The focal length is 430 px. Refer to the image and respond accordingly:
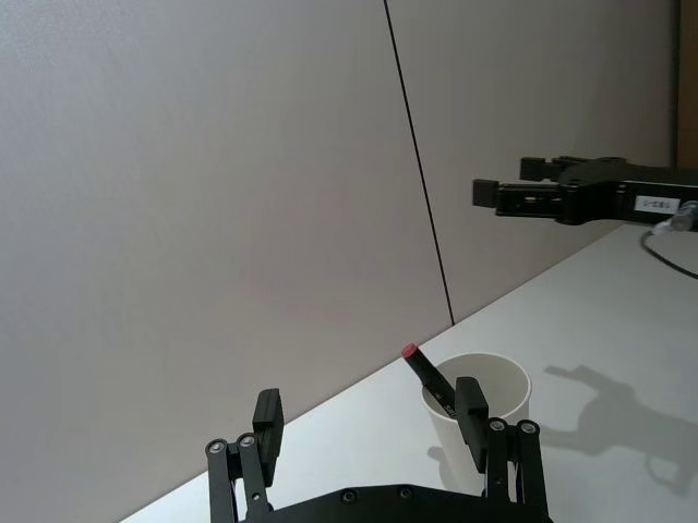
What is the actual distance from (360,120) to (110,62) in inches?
10.21

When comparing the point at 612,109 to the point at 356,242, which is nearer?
the point at 356,242

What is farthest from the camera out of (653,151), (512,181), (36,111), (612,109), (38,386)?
(653,151)

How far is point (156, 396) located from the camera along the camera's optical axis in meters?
0.457

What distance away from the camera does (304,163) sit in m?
0.485

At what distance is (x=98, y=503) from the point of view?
0.448 metres

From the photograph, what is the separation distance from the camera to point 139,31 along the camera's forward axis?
386mm

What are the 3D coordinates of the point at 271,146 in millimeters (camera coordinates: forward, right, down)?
(464, -86, -117)

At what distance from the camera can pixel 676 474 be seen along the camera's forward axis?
1.166ft

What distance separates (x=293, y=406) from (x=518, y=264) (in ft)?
1.331

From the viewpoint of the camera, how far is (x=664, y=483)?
35.1cm

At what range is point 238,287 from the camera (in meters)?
0.477

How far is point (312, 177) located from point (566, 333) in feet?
1.242

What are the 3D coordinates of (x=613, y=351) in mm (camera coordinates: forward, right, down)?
(500, 308, 113)

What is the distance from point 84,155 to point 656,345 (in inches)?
25.03

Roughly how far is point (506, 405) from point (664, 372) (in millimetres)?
215

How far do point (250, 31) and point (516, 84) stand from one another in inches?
14.83

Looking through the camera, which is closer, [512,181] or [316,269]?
[316,269]

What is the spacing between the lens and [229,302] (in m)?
0.475

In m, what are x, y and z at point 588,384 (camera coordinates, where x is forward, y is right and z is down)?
(0.463, 0.258, 0.140)

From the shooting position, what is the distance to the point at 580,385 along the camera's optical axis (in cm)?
46.6

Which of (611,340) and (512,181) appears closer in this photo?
(611,340)

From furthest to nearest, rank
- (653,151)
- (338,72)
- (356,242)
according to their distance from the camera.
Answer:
(653,151), (356,242), (338,72)
